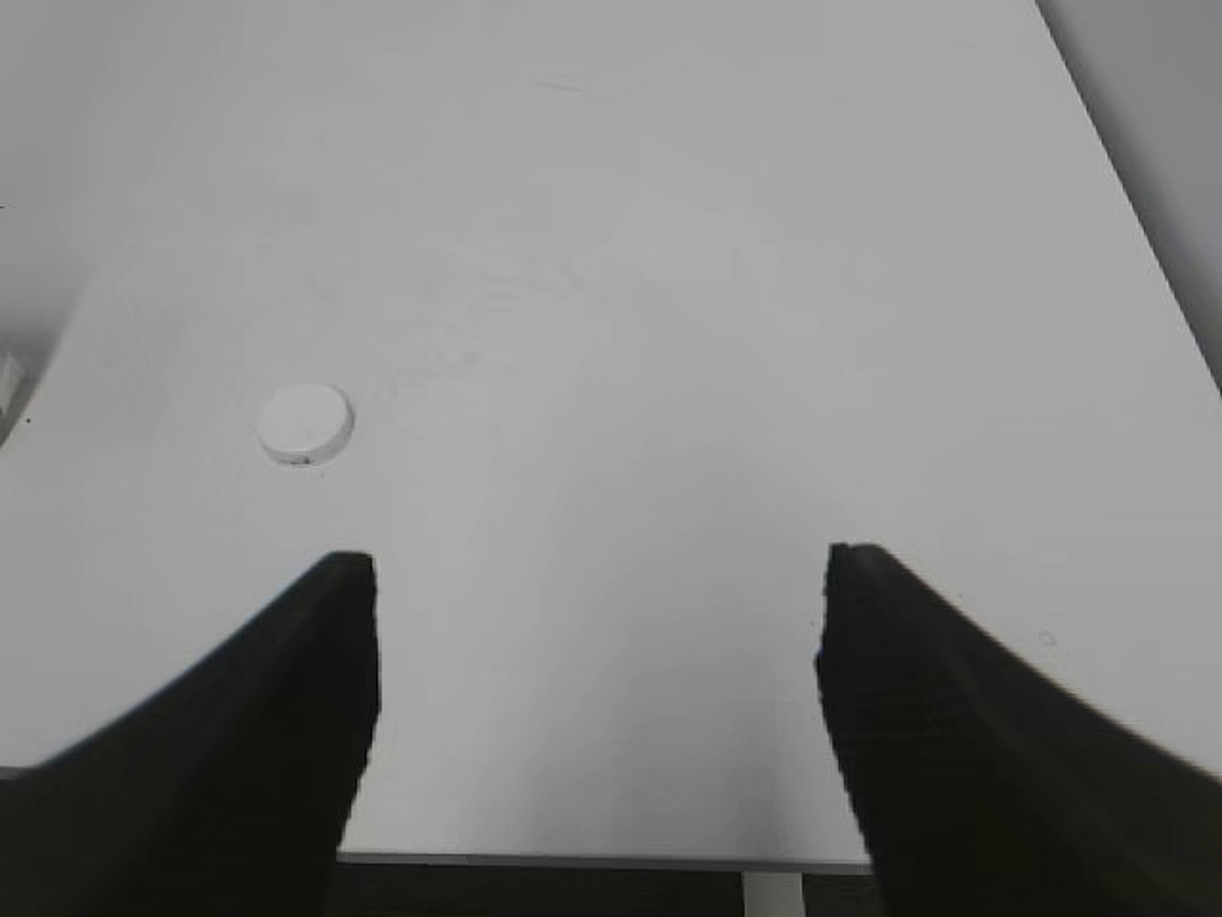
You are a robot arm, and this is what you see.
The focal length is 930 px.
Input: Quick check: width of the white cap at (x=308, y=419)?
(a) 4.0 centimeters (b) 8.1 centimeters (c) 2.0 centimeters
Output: a
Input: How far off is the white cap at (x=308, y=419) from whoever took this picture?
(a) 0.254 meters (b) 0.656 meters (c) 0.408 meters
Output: c
